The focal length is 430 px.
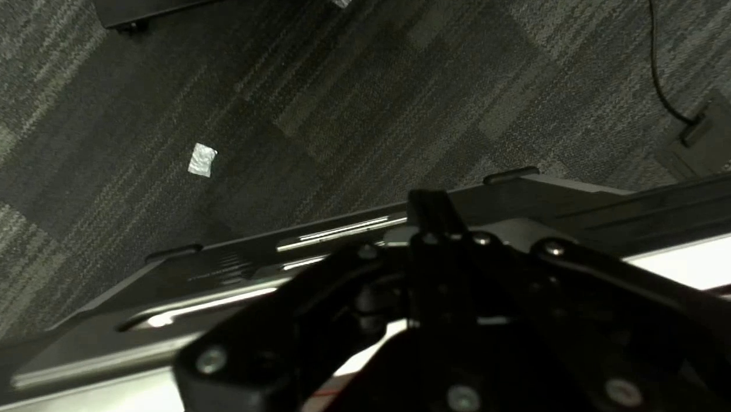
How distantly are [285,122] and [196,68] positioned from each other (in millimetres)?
215

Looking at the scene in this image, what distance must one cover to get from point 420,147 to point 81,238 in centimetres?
77.6

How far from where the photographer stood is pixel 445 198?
0.169 m

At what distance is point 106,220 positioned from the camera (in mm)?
950

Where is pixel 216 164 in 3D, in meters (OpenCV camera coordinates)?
(-0.327, -0.091, 0.947)

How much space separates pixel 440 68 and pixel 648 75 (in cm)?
47.7

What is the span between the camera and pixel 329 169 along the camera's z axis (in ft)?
3.161

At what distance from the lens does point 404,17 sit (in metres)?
0.927

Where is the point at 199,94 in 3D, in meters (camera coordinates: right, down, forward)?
(-0.354, -0.239, 0.925)

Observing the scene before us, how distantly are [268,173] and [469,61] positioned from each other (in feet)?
1.656

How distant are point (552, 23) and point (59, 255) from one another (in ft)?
3.925

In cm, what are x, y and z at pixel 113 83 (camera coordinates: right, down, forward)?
(-52.9, -25.7, 91.2)

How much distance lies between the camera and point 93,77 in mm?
909

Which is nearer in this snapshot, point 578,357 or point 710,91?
point 578,357

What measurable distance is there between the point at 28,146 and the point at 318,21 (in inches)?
26.41

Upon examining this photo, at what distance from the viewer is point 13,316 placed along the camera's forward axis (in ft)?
3.169

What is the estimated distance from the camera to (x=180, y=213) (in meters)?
0.957

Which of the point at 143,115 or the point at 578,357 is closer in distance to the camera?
the point at 578,357

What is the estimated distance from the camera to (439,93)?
95.3 cm

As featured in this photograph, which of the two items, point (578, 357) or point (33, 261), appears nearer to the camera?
point (578, 357)

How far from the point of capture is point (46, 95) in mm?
910
